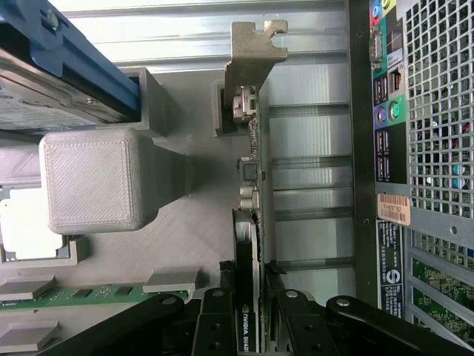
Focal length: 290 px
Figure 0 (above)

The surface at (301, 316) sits 8.8 centimetres from the camera.
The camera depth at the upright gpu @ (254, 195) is 14.2 centimetres.
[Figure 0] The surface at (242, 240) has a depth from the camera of 14.1 centimetres.
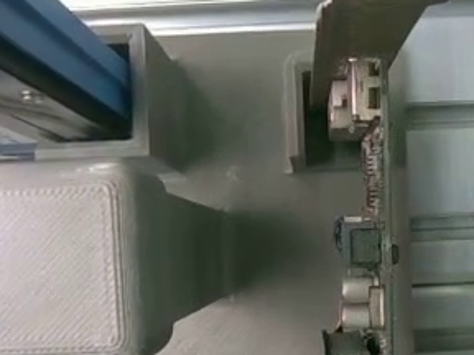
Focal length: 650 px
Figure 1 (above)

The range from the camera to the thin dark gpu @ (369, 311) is 14.1 centimetres.
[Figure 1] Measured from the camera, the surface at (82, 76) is 16.8 centimetres away.
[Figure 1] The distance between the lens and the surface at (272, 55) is 23.6 centimetres.
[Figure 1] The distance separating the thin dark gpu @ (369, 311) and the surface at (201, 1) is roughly 14.6 centimetres.
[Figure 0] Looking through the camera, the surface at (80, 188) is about 7.8 centimetres away.
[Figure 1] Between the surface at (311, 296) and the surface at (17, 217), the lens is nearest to the surface at (17, 217).
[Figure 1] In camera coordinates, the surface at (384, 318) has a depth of 13.8 centimetres.
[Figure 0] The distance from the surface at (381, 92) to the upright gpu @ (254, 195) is 12.3 centimetres.
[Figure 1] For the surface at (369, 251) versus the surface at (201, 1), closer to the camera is the surface at (369, 251).
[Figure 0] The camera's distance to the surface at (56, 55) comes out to 9.6 centimetres.
